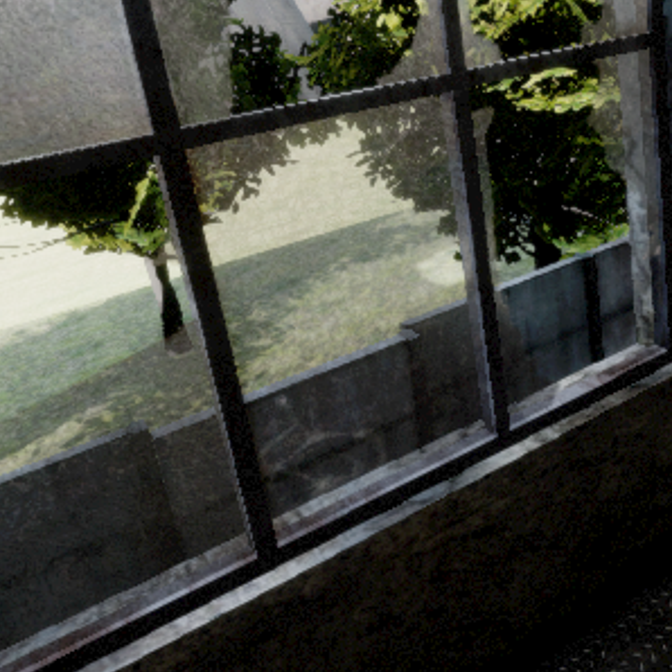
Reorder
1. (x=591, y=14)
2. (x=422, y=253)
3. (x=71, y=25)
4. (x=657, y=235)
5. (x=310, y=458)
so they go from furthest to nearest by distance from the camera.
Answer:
1. (x=422, y=253)
2. (x=71, y=25)
3. (x=591, y=14)
4. (x=310, y=458)
5. (x=657, y=235)

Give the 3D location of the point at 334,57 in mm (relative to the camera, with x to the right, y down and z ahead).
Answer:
(-11, -4682, 11611)

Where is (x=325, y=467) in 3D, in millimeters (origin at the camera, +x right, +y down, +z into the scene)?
(-85, 1348, 7882)

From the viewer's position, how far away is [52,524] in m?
6.90

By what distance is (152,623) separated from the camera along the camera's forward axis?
2181 millimetres

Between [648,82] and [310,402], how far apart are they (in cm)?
540

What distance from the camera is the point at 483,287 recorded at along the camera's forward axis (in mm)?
2408

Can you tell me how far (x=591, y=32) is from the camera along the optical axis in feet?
27.7

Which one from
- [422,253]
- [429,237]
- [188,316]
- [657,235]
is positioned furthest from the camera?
[429,237]

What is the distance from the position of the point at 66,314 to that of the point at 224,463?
718 inches

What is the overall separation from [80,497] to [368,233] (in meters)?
20.6

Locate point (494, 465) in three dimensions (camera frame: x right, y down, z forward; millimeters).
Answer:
(563, 441, 2576)

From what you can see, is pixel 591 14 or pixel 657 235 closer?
pixel 657 235

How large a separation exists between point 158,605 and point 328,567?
0.50 meters

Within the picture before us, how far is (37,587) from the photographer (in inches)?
276

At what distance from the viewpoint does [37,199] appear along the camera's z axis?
15511 mm

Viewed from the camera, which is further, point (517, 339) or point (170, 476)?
point (517, 339)

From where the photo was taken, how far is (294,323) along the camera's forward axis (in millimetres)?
19355

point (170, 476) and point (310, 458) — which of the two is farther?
point (310, 458)

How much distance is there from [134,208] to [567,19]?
10.2m

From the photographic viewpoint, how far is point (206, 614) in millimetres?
2208

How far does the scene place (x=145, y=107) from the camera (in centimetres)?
178

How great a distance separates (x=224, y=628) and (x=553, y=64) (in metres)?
2.02
